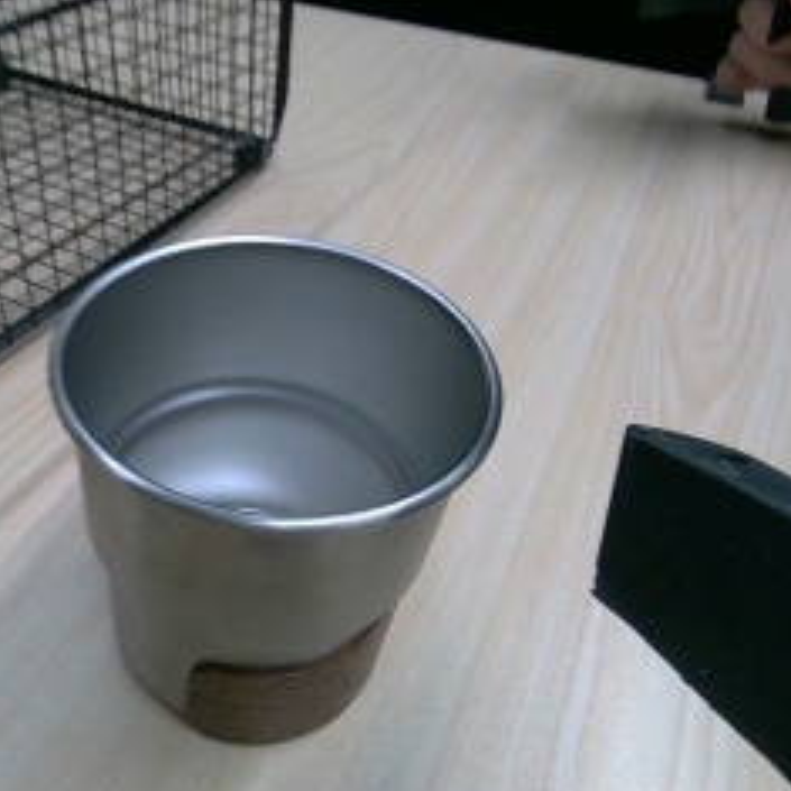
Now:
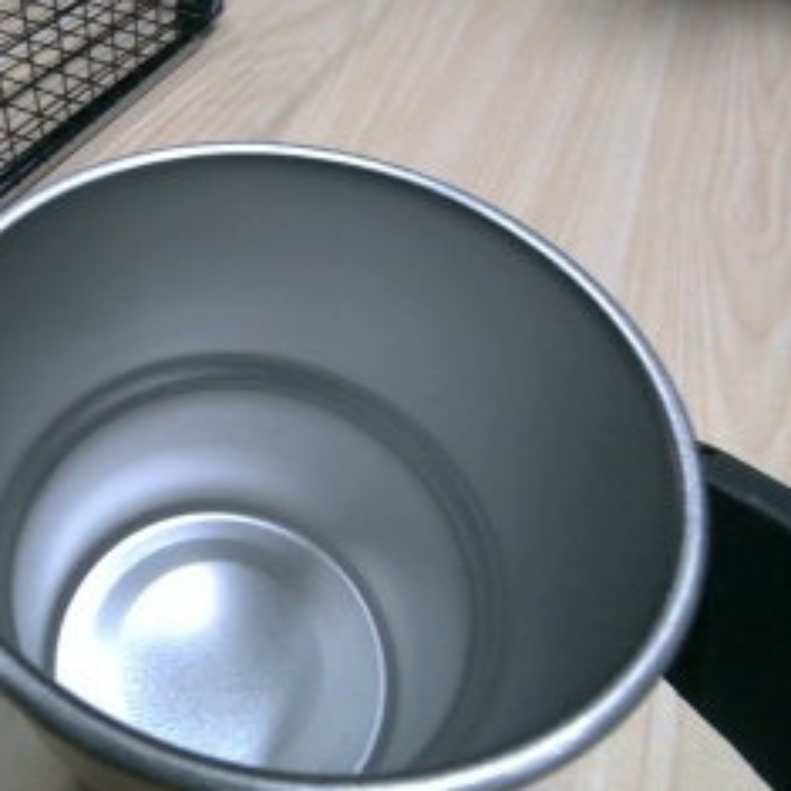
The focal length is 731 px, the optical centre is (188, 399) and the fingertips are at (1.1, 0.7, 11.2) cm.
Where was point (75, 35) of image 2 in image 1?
[156, 172]
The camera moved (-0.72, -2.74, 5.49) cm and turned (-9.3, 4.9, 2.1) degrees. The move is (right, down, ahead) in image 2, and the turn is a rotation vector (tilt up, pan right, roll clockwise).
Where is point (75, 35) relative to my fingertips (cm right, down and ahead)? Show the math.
Match in image 1: (156, 172)
Lens distortion: small
With the camera's turn undone = (156, 172) rotated by (9.3, -4.9, -2.1) degrees = (77, 34)
Shift in x = 77 - 75 = 2 px, too small to triangulate
Estimated depth: about 26.4 cm
Right of the camera = (x - centre x) * depth / focal length = (75 - 188) * 26.4 / 731 = -4.1 cm
Down from the camera = (y - centre y) * depth / focal length = (35 - 399) * 26.4 / 731 = -13.1 cm
Offset = (right, down, depth) - fingertips = (-4.1, -13.1, 26.4) - (1.1, 0.7, 11.2) = (-5.2, -13.8, 15.2) cm
Between the fingers? no
